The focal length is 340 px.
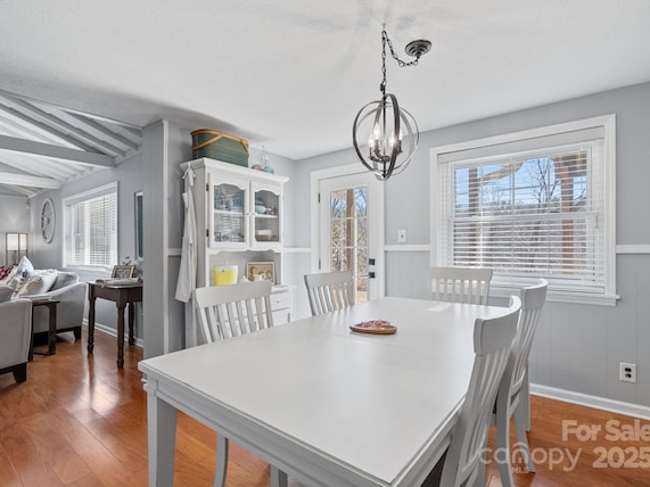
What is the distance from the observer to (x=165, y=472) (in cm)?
120

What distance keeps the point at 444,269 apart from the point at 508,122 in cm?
136

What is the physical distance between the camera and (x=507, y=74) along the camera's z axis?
2260 millimetres

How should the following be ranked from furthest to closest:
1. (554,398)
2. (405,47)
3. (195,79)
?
(554,398), (195,79), (405,47)

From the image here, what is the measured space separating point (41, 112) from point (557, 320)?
212 inches

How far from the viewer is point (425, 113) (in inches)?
114

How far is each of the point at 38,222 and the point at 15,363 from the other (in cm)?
522

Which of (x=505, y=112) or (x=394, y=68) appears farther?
(x=505, y=112)

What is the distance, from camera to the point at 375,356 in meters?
1.37

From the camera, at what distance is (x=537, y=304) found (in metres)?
1.54

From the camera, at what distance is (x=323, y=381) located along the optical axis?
1.11m

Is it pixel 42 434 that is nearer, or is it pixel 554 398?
pixel 42 434

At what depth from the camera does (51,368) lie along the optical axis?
3271mm

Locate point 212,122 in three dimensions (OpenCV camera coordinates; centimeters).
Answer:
(-101, -109, 306)

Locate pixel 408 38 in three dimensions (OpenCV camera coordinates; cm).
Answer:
(44, -108, 183)

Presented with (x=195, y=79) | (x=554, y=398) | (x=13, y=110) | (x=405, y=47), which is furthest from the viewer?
(x=13, y=110)

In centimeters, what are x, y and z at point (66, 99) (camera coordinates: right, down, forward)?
(-192, -107, 250)

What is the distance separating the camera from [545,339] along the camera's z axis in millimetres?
2739

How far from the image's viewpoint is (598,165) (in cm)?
259

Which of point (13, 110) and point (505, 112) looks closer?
point (505, 112)

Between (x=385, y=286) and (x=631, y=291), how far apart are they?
1865 millimetres

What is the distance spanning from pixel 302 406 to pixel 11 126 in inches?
217

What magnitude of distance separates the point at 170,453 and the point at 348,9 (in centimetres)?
199
